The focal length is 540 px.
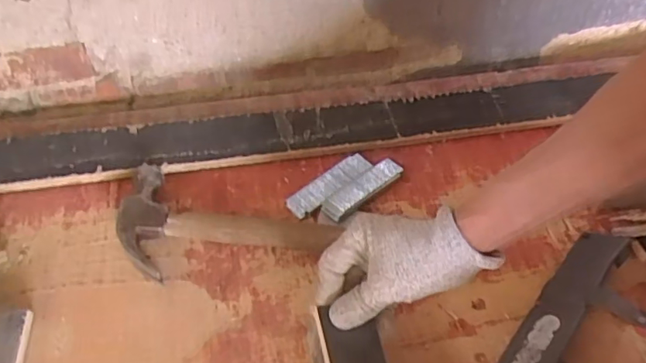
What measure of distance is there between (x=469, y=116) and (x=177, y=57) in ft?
1.232

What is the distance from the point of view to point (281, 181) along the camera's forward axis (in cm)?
62.1

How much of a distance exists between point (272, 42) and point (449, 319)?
400mm

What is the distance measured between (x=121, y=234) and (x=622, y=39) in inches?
31.12

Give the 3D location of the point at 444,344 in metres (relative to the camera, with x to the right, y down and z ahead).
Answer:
(0.116, 0.155, 0.507)

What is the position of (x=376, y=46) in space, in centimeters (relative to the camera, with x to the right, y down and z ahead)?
(7.4, -18.5, 73.5)

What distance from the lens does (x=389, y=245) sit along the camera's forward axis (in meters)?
0.419

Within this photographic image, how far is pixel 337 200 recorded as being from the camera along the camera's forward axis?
0.586m

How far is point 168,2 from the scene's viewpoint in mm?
602

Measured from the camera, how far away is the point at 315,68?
740 mm

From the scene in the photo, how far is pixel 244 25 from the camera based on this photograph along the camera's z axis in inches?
25.78

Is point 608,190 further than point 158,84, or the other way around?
point 158,84

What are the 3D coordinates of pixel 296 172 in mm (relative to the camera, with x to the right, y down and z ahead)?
(-31, -10, 629)

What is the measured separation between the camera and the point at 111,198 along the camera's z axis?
0.587 m

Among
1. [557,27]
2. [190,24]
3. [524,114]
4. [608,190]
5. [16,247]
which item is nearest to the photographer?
[608,190]

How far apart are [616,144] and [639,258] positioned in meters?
0.260

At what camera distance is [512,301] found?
0.542 m

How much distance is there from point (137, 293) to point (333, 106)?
33.3cm

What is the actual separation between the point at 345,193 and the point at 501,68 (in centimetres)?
35.2

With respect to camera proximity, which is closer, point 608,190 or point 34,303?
point 608,190

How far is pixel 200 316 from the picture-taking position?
0.510 meters

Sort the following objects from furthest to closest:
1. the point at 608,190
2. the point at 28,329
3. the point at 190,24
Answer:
the point at 190,24 → the point at 28,329 → the point at 608,190

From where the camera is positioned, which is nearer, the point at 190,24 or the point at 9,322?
the point at 9,322
